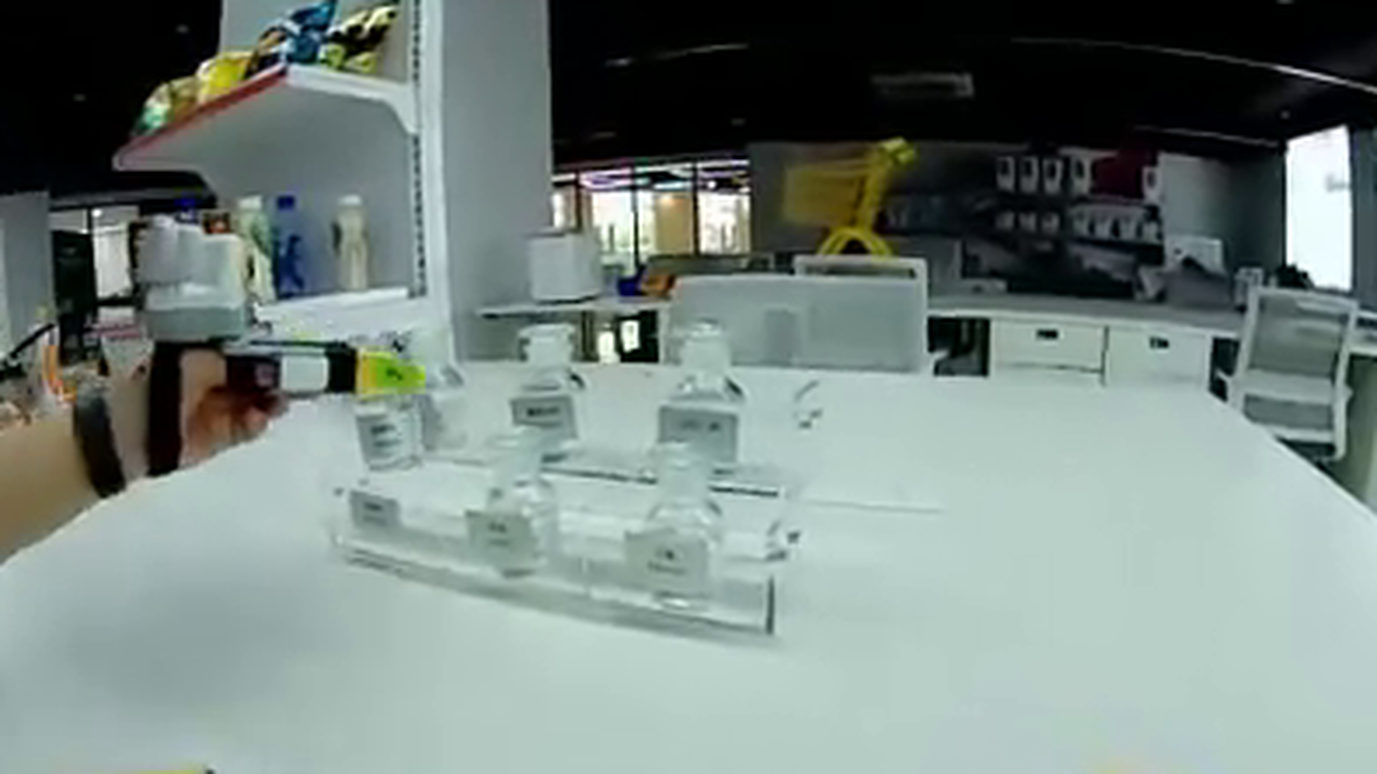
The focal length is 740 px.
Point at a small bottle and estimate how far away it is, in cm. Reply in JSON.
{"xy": [517, 524], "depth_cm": 45.2}
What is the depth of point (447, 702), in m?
0.339
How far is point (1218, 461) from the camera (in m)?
0.631
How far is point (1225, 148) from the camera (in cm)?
382.7
